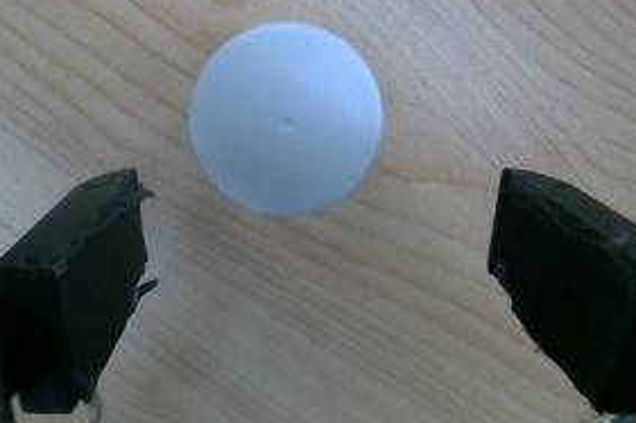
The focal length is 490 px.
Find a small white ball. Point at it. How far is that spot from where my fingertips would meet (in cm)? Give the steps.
Where the fingertips would meet: pixel (316, 200), depth ≈ 11.2 cm
Small white ball: pixel (286, 98), depth ≈ 10.0 cm
Forward = object depth − fingertip depth = 10.0 − 11.2 = -1.2 cm
Right of the fingertips ≈ -0.7 cm
Down from the fingertips ≈ -2.1 cm
Straight-line distance = √(forward² + right² + down²) = √((-1.2)² + (-0.7)² + (-2.1)²) = 2.5 cm
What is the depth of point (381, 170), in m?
0.159
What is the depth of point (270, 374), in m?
0.175
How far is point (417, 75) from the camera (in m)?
0.152
